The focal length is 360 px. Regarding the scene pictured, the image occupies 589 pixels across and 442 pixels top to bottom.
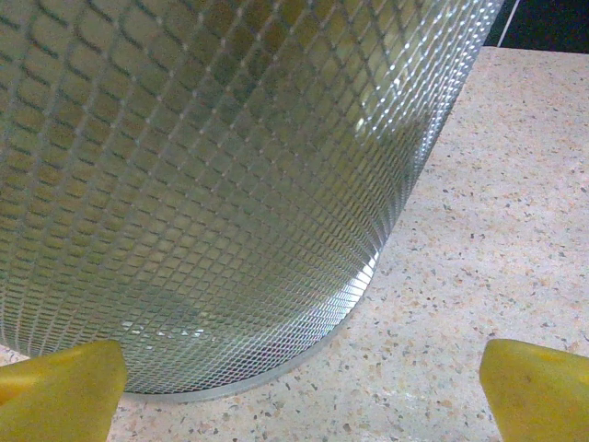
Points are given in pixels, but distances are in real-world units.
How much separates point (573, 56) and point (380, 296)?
0.386 m

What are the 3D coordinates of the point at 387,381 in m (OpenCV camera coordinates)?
(0.042, 0.072, 0.165)

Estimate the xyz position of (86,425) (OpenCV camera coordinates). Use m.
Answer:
(-0.046, 0.044, 0.078)

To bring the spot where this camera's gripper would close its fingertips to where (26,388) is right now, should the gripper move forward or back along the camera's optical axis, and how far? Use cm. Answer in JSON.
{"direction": "back", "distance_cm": 2.4}

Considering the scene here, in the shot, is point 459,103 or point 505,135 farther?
point 459,103

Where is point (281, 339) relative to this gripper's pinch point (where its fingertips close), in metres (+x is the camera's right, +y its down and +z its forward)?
(-0.007, 0.009, 0.044)

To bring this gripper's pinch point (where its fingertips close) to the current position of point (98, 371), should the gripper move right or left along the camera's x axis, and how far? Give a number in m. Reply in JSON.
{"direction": "left", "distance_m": 0.047}

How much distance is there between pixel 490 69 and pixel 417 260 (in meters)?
0.267

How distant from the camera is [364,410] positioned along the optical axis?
0.515ft

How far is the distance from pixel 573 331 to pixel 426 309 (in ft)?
0.245

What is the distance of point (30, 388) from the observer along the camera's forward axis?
6.9cm

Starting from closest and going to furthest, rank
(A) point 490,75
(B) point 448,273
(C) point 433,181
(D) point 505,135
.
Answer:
(B) point 448,273 < (C) point 433,181 < (D) point 505,135 < (A) point 490,75

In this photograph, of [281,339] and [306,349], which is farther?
[306,349]

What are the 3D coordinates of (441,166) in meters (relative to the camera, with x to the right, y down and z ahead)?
(0.107, -0.043, 0.264)

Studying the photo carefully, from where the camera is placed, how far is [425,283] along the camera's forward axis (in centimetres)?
19.9

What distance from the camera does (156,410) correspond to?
0.155 meters

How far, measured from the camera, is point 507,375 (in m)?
0.082

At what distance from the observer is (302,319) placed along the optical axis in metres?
0.133

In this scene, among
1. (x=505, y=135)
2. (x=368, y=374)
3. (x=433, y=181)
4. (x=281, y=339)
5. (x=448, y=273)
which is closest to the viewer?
(x=281, y=339)

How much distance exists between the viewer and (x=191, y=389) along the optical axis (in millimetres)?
149

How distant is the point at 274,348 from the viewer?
0.464ft

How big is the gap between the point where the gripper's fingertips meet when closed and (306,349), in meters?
0.083

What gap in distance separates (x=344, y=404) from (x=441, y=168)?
0.181 m

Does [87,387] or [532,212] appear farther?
[532,212]

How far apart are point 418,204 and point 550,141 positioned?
0.469 ft

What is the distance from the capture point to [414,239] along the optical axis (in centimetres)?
21.9

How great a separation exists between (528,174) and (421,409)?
7.61 inches
